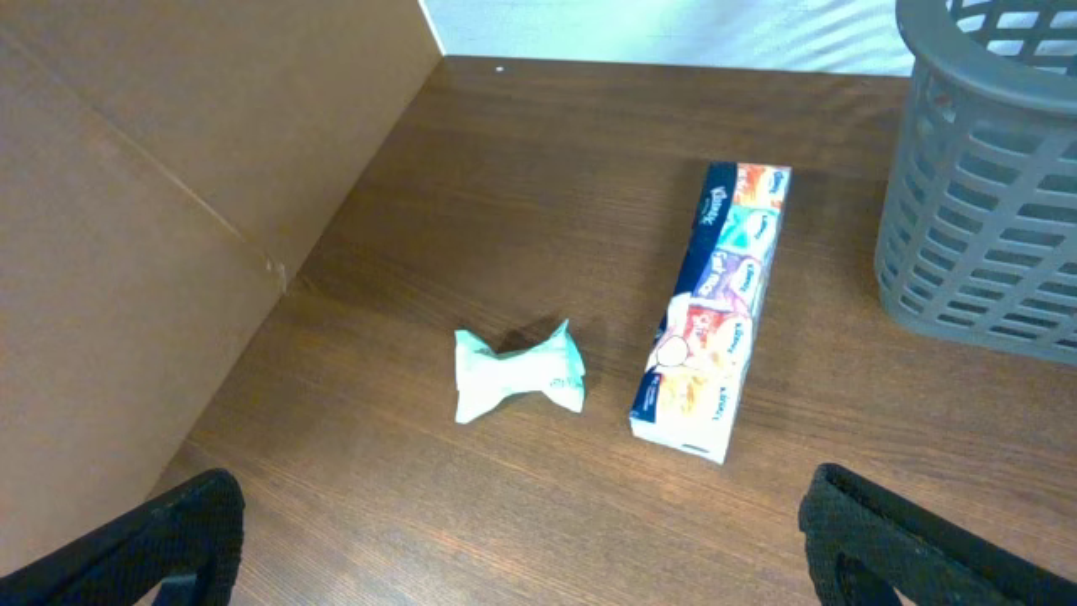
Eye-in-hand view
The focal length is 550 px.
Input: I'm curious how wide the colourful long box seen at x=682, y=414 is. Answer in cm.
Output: 6.7 cm
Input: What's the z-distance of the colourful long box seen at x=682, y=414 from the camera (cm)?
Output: 40.5 cm
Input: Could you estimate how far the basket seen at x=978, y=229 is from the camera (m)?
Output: 0.299 m
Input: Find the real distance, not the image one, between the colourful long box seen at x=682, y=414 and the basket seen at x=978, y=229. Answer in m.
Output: 0.212 m
